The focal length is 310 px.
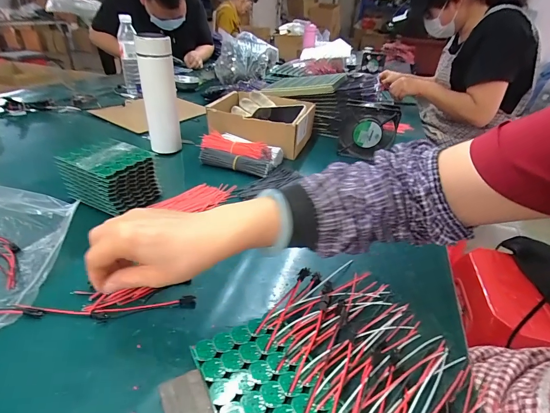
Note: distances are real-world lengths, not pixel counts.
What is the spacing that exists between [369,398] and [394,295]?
141mm

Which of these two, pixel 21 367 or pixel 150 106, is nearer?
pixel 21 367

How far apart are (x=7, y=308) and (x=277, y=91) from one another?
711 mm

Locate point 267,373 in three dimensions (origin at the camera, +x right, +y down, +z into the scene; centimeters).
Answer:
(-0.6, 15.2, 28.3)

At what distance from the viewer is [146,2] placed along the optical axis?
1705 mm

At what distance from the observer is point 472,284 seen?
805 millimetres

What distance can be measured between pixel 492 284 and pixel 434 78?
2.539ft

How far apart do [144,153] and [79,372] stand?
33.2 centimetres

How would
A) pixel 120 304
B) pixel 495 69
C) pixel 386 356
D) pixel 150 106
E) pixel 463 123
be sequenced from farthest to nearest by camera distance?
pixel 463 123
pixel 495 69
pixel 150 106
pixel 120 304
pixel 386 356

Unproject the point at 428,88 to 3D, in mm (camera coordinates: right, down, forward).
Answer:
(569, -439, 1157)

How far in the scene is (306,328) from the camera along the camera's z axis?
12.55 inches

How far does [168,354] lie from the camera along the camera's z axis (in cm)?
30.4

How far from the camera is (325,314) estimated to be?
0.331m

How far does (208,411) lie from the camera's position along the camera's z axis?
0.247 meters

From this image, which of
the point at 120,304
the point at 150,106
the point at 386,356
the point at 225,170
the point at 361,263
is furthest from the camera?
the point at 150,106

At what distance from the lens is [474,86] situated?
1.026m

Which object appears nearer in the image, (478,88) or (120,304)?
(120,304)

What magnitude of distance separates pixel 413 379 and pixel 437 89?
1.141 m

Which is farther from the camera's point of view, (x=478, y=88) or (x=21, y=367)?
(x=478, y=88)

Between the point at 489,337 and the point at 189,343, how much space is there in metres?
0.760

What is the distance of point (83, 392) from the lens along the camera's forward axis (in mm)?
268

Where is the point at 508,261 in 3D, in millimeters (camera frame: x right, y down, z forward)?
(587, 138, 782)

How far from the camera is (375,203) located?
310 mm
